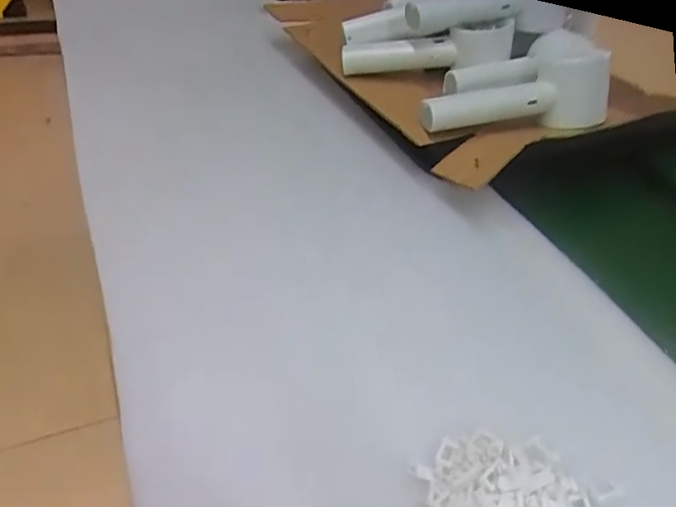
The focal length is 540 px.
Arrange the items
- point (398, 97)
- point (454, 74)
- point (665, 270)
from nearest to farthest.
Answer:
point (454, 74) < point (398, 97) < point (665, 270)

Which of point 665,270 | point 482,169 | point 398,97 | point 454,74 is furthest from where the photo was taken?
point 665,270

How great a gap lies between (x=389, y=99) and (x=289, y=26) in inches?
5.99

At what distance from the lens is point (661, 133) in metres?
0.529

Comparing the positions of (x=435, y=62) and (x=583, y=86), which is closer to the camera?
(x=583, y=86)

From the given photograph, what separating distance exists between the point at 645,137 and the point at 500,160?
0.647 ft

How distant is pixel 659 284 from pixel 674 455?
13.60 inches

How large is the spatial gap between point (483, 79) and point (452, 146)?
3.61 inches

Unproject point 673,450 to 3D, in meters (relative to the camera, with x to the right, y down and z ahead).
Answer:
(0.225, 0.132, 0.362)

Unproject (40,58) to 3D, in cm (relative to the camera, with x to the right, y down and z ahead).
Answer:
(-81.5, -53.4, 148.0)

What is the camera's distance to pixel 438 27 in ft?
1.779

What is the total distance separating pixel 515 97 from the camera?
46.9cm

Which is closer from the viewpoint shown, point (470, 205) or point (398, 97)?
point (470, 205)

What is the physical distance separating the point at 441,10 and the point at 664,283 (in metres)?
0.419

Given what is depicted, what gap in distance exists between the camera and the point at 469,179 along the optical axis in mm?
442

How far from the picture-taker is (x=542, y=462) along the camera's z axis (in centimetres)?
29.0

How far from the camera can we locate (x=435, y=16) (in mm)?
533

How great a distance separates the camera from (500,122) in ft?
1.526

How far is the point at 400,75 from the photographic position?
1.730 ft

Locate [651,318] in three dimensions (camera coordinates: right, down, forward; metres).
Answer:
(0.391, 0.082, 0.672)

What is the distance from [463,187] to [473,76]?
125 millimetres

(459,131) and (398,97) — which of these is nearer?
(459,131)

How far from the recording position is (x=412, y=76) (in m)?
0.534
